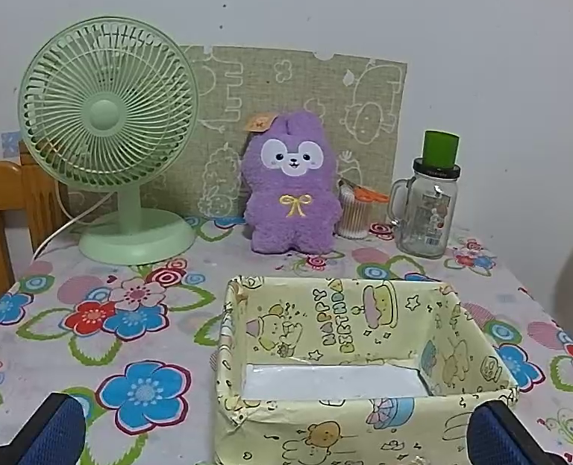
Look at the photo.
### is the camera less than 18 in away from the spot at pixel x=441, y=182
No.

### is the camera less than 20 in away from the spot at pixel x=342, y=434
Yes.

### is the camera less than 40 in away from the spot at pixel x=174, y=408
Yes.

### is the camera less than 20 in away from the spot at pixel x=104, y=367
Yes.

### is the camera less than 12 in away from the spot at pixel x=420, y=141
No.

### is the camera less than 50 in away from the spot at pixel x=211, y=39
Yes.

